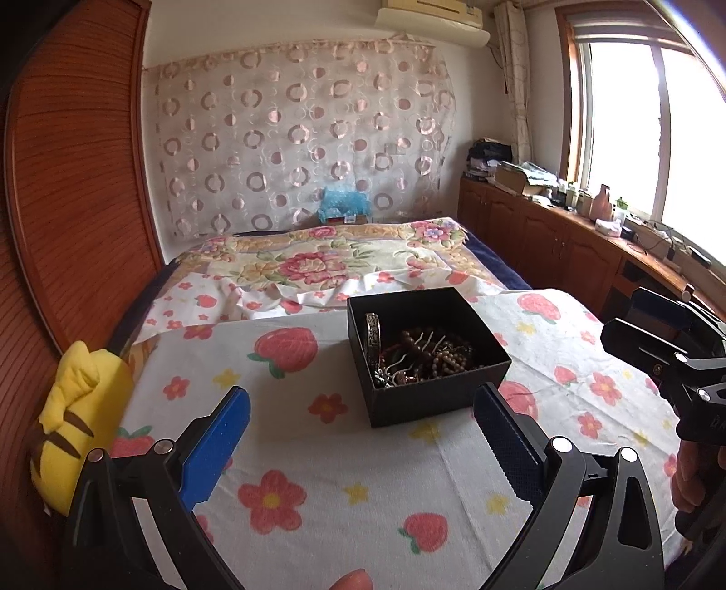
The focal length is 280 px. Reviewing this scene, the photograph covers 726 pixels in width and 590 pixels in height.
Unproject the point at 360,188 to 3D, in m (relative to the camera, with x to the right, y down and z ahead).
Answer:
(-0.014, -0.913, 1.981)

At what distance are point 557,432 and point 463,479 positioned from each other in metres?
0.12

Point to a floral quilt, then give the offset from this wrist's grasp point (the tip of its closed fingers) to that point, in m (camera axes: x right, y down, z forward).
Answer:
(317, 258), offset (-0.191, -0.245, 1.033)

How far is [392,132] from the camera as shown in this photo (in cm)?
175.3

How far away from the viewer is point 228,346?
1.032 feet

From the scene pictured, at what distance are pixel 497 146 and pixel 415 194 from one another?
0.79 m

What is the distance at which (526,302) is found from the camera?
0.39 metres

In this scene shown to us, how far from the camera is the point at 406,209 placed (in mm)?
2064

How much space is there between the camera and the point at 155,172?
58.11 inches

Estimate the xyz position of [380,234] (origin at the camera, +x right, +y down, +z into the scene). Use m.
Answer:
(0.092, -0.364, 1.348)

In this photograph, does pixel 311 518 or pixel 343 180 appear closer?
pixel 311 518

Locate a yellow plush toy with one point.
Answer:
[76, 417]

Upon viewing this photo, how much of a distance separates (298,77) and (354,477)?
7.043 feet

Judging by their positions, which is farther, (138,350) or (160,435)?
(138,350)

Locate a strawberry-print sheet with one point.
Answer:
(317, 454)

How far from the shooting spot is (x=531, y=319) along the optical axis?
0.36 meters

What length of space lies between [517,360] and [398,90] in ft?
6.83

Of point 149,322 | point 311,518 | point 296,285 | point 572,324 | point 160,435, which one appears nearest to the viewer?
point 311,518

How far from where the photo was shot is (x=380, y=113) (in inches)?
65.35

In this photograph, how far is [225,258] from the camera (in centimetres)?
112.6
